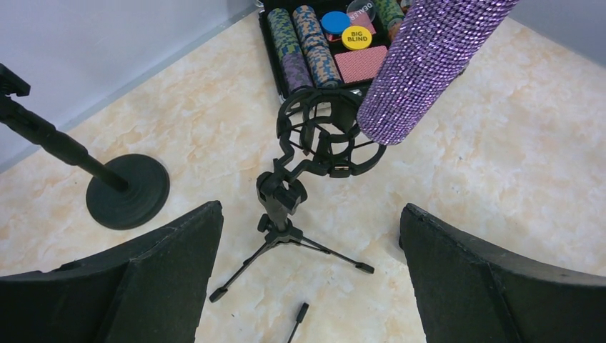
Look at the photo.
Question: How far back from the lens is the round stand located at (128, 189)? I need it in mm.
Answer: It's about 415 millimeters away.

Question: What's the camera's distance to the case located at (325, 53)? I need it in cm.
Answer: 47.5 centimeters or so.

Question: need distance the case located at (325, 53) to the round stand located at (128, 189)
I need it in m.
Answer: About 0.344 meters, straight-line.

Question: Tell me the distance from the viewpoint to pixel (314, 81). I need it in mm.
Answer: 466 millimeters, roughly.

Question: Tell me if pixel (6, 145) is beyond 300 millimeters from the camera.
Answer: Yes.

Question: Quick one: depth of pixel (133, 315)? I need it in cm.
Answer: Its depth is about 7.7 centimeters.

